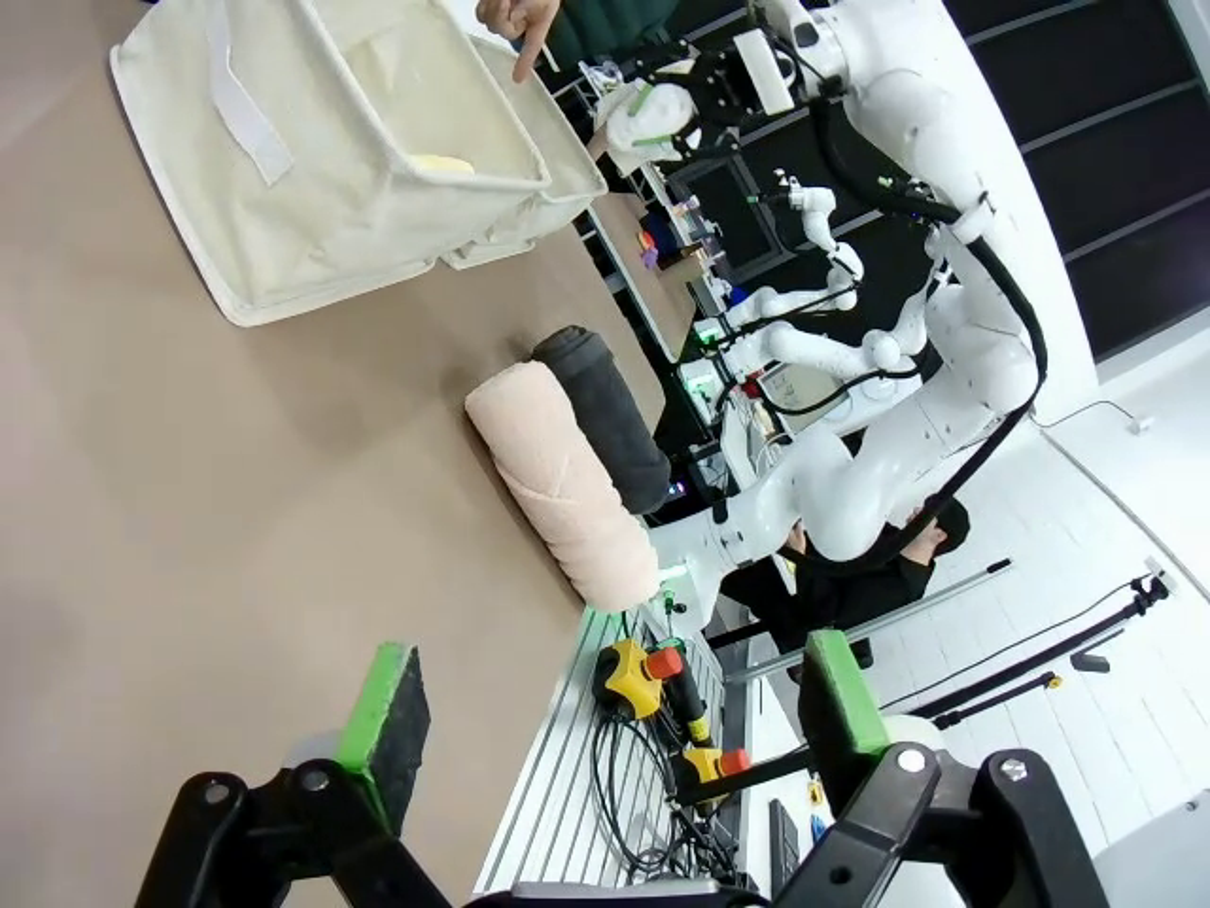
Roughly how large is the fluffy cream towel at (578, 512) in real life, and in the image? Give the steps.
Physical size ≈ 21.6 cm
Endpoints: (498, 374), (633, 607)
Size in pixels = √((633 - 498)² + (607 - 374)²) = 269 px
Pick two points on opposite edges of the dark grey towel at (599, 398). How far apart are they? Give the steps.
Physical size ≈ 20.6 cm
Endpoints: (558, 331), (662, 502)
Size in pixels = √((662 - 558)² + (502 - 331)²) = 200 px
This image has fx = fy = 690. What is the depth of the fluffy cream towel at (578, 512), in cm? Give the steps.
Distance from the camera = focal length · physical size / size in pixels = 690 · 21.6 / 269 = 55.4 cm
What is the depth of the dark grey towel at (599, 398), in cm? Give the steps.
Distance from the camera = focal length · physical size / size in pixels = 690 · 20.6 / 200 = 71.1 cm
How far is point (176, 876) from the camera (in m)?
0.070
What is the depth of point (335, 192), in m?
0.300
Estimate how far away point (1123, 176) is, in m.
3.303
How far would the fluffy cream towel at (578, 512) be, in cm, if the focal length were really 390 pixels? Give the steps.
Distance from the camera = focal length · physical size / size in pixels = 390 · 21.6 / 269 = 31.3 cm
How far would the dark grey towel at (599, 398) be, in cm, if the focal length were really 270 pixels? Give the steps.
Distance from the camera = focal length · physical size / size in pixels = 270 · 20.6 / 200 = 27.8 cm
